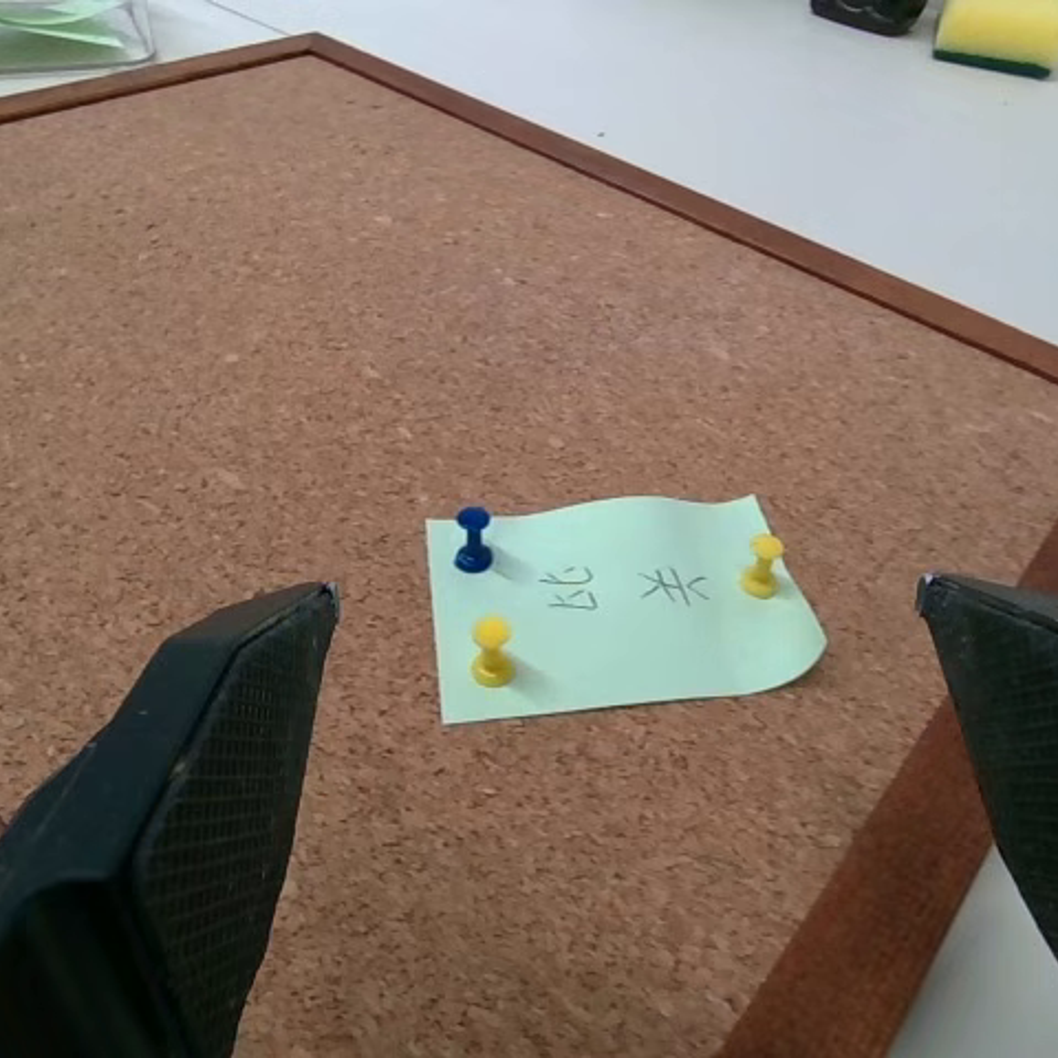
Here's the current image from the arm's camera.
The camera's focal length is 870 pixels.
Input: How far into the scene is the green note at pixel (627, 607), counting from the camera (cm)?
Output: 17.2 cm
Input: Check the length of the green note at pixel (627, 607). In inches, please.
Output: 2.9 in
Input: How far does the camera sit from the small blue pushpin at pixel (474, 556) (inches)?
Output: 7.0 in
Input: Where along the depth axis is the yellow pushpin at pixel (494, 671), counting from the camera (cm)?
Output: 15.8 cm
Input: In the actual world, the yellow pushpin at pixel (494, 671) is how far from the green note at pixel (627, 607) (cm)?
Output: 3.1 cm
